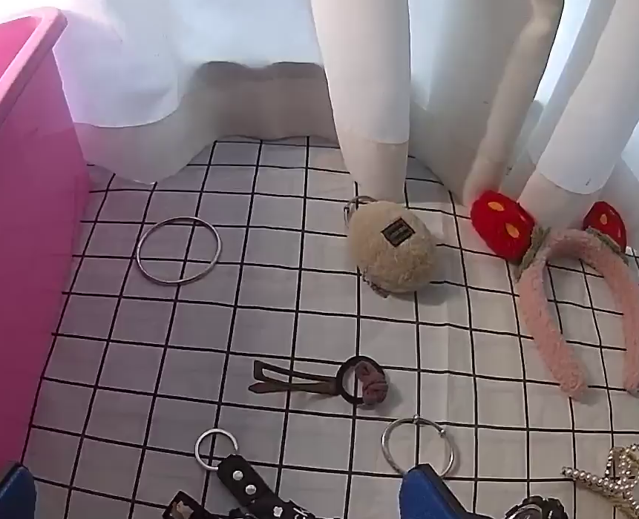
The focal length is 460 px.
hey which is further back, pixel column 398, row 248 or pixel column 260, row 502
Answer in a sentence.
Between pixel column 398, row 248 and pixel column 260, row 502, the object deeper in the scene is pixel column 398, row 248.

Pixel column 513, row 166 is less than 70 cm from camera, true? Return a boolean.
true

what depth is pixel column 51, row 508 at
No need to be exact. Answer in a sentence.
Pixel column 51, row 508 has a depth from the camera of 24 cm.

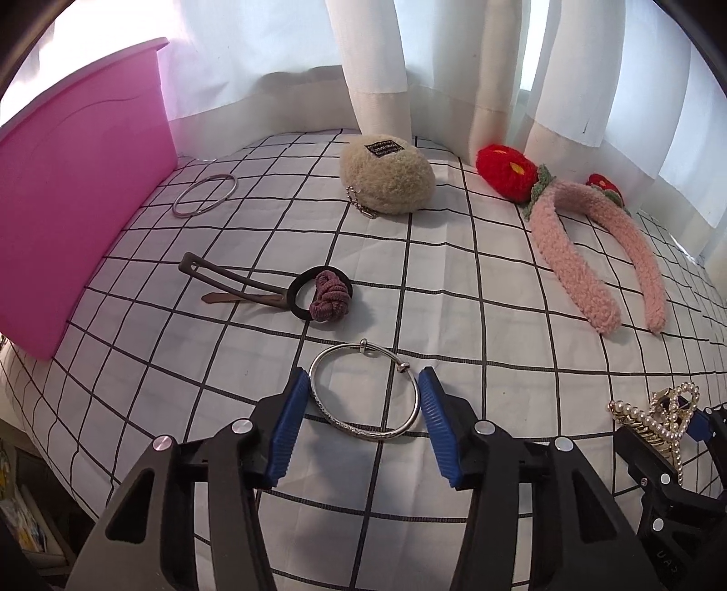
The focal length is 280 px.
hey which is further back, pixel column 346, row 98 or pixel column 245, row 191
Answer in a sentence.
Between pixel column 346, row 98 and pixel column 245, row 191, the object deeper in the scene is pixel column 346, row 98.

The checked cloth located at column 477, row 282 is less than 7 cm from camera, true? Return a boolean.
false

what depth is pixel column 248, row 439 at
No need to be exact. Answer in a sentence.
Pixel column 248, row 439 has a depth from the camera of 7 cm.

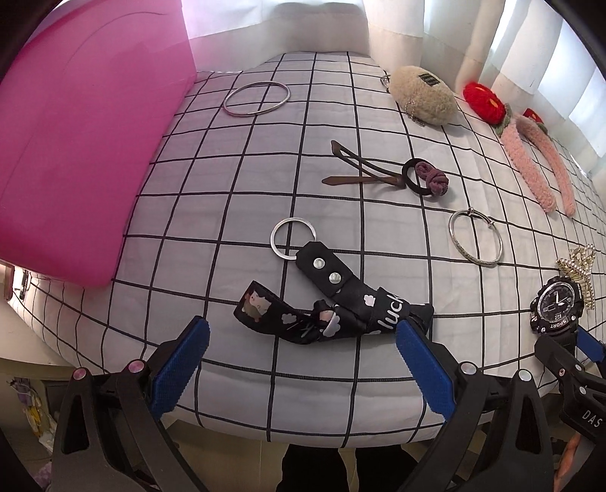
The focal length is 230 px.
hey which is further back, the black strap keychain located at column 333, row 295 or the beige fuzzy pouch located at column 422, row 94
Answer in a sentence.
Between the black strap keychain located at column 333, row 295 and the beige fuzzy pouch located at column 422, row 94, the object deeper in the scene is the beige fuzzy pouch.

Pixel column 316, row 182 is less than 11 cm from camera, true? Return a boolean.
false

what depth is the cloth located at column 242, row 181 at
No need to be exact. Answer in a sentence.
The cloth located at column 242, row 181 has a depth from the camera of 17 cm.

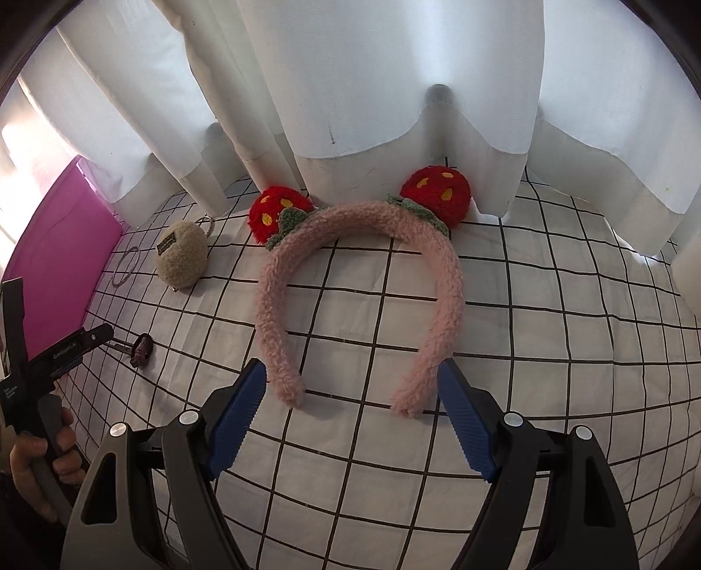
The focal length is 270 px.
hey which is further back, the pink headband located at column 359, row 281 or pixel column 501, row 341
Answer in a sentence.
Between the pink headband located at column 359, row 281 and pixel column 501, row 341, the object deeper in the scene is the pink headband located at column 359, row 281.

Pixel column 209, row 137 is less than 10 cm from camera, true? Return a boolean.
false

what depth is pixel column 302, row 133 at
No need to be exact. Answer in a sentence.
Pixel column 302, row 133 has a depth from the camera of 16 cm.

